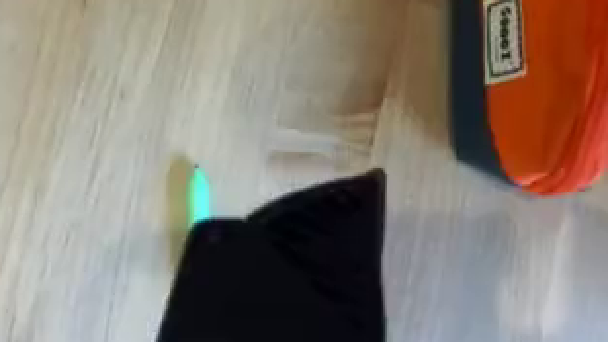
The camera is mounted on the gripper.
Operator: whats closer to the camera the surface at column 247, row 165 or the surface at column 292, row 286
Robot: the surface at column 292, row 286
Operator: Distance of the surface at column 556, row 272 from the lens?
Robot: Around 12.5 in.
Operator: depth from camera for the surface at column 305, row 65
Robot: 13.3 in or so.
Operator: Straight-line distance, the surface at column 247, row 165 to the surface at column 305, row 65?
Robot: They're about 2.1 in apart.
Operator: What depth would a depth sensor at the camera report for the surface at column 542, row 286?
Robot: Approximately 12.5 in.
Operator: Determine whether the surface at column 262, row 83 is located at a distance greater than 30 in from the camera.
Robot: Nope
Operator: i need the depth for the surface at column 139, row 182
Robot: I'd estimate 13.3 in.
